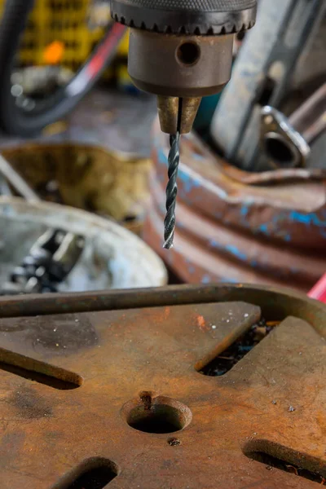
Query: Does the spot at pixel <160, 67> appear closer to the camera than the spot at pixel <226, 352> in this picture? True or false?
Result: True.
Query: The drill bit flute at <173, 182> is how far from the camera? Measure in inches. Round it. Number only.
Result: 23
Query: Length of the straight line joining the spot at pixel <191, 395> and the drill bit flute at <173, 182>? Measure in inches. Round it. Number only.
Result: 5
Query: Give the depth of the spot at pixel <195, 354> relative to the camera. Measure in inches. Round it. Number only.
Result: 24
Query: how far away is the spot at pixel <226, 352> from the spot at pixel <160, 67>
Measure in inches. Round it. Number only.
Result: 7
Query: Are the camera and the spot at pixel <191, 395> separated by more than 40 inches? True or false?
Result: False.
